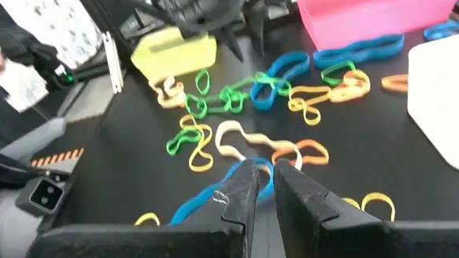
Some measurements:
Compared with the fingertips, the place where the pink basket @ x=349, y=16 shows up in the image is higher.
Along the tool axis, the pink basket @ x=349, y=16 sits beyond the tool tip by 382 millimeters.
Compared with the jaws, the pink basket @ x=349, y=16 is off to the right.
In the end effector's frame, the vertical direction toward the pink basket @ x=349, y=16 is up.
